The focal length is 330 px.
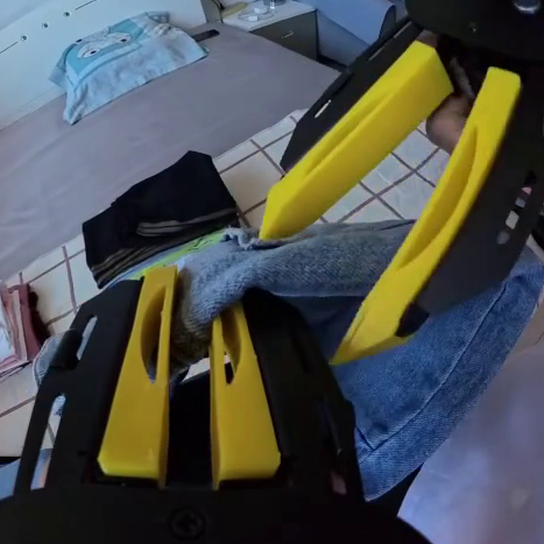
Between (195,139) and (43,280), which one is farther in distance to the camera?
(195,139)

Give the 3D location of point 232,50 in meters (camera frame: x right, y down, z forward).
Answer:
(-0.144, -1.210, 1.559)

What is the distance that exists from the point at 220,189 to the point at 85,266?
0.497 m

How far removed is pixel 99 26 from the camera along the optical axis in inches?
58.30

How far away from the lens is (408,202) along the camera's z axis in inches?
37.40

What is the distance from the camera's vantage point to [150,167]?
1.111m

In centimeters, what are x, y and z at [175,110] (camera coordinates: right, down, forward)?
(-39.3, -72.2, 129.8)

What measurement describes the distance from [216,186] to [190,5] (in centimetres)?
185.6

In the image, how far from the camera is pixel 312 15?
1.989m

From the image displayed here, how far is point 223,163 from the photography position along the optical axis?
1.070m

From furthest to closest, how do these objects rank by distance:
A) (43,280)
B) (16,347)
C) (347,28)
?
(347,28) → (43,280) → (16,347)

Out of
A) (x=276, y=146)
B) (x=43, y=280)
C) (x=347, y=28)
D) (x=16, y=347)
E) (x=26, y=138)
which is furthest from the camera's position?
(x=347, y=28)

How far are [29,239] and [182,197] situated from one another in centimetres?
70.3

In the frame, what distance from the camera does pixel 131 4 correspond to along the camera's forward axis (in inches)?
59.21

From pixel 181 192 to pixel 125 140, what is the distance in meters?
0.675

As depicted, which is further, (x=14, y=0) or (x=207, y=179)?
(x=14, y=0)

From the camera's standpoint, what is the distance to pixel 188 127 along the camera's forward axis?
1218 mm

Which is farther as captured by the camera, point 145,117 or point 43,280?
point 145,117

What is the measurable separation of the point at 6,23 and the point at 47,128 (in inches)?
31.35

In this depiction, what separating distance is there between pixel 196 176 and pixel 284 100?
68.4 centimetres

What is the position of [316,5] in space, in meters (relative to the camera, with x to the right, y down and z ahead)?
(0.462, -1.894, 1.945)

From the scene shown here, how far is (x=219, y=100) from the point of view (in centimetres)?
130.0

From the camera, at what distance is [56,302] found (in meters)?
0.833
